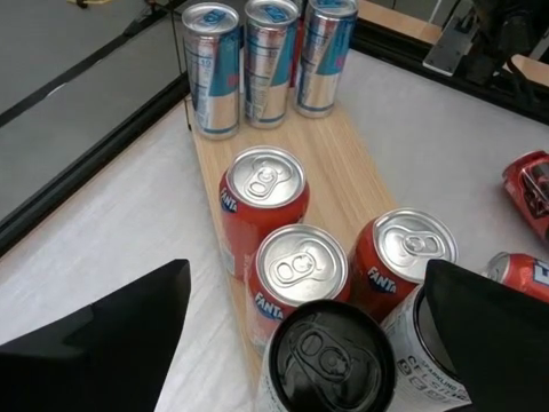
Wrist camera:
Which way does the black-topped can at (327, 373) slide in the picture if it's pulled away from the silver Diet can at (211, 18), left or right? Answer: Right.
If I drag the black-topped can at (327, 373) straight away from the silver Diet can at (211, 18), which way does it move in the image, right or left? Answer: Right.
